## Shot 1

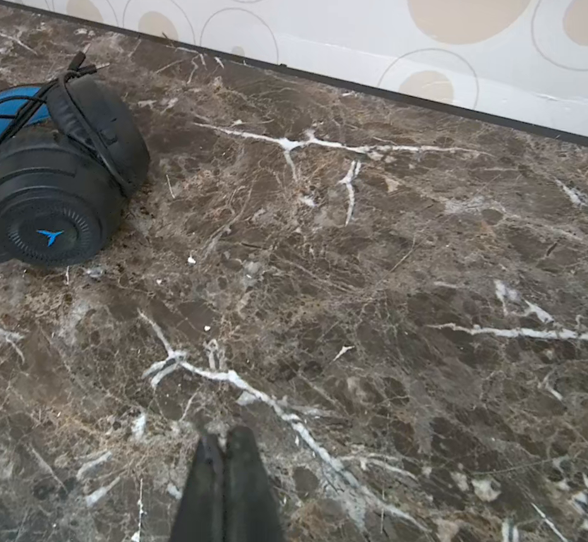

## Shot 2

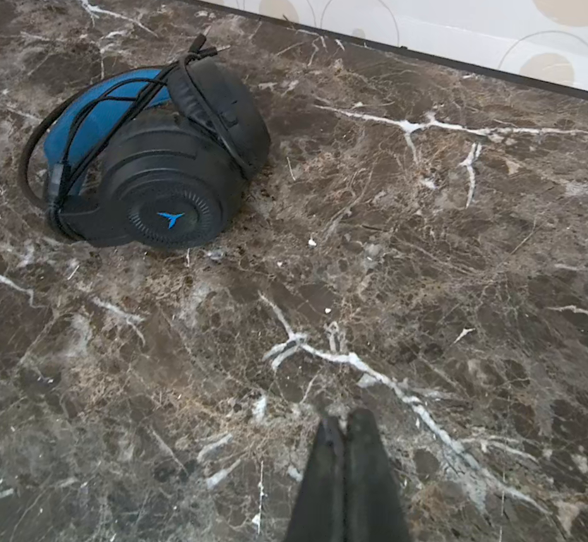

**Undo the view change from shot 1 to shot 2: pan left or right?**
Right.

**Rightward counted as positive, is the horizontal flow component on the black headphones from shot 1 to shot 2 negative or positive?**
Positive.

